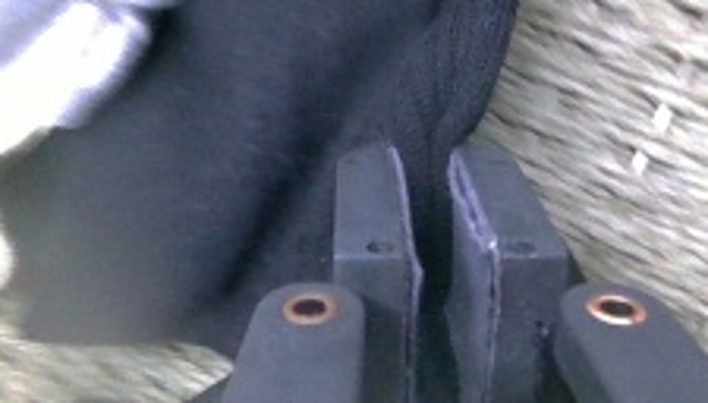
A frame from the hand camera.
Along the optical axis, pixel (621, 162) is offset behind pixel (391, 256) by 6cm.
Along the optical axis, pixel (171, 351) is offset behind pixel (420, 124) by 4cm.
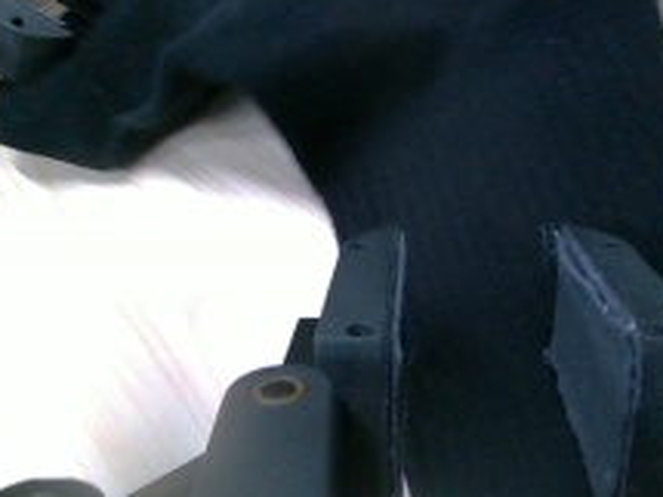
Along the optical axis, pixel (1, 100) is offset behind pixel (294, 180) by 4cm.
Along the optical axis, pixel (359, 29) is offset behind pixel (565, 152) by 4cm.
